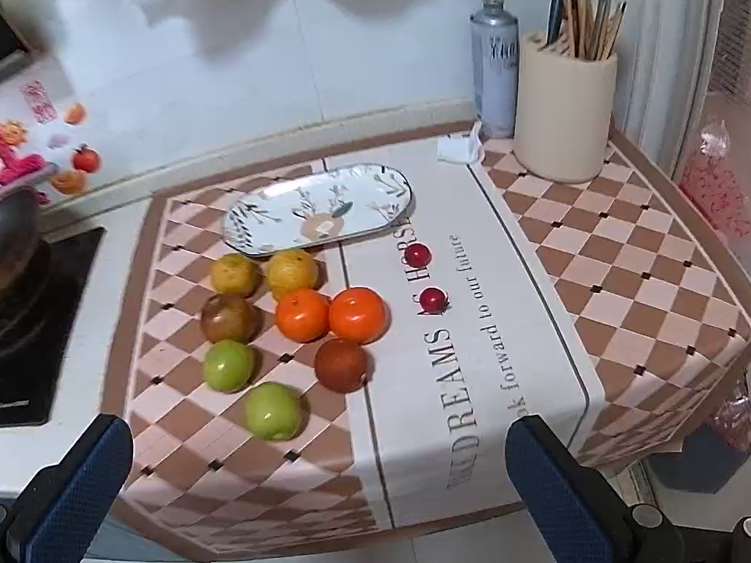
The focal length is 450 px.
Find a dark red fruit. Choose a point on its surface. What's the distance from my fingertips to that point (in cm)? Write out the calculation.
Where the fingertips would meet: pixel (321, 414), depth ≈ 12.9 cm
Dark red fruit: pixel (341, 365), depth ≈ 44.3 cm
Forward = object depth - fingertip depth = 44.3 - 12.9 = 31.4 cm
Right of the fingertips ≈ 2.3 cm
Down from the fingertips ≈ 3.8 cm
Total distance = sqrt(forward^2 + right^2 + down^2) = sqrt(31.4^2 + 2.3^2 + 3.8^2) = 31.7 cm
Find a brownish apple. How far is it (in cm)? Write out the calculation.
Pixel: (231, 318)
Edge pixels: (232, 295), (232, 339)
Span in the image = 339 - 295 = 44 px
Actual span ≈ 5.2 cm
Depth = focal length * actual span / span in the image = 450 * 5.2 / 44 = 53.2 cm
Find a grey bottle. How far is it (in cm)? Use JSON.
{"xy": [494, 68], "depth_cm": 61.5}
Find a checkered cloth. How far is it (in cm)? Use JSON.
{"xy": [614, 261], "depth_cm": 49.5}
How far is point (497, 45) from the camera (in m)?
0.582
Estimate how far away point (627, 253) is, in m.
0.497
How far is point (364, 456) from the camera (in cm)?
41.8
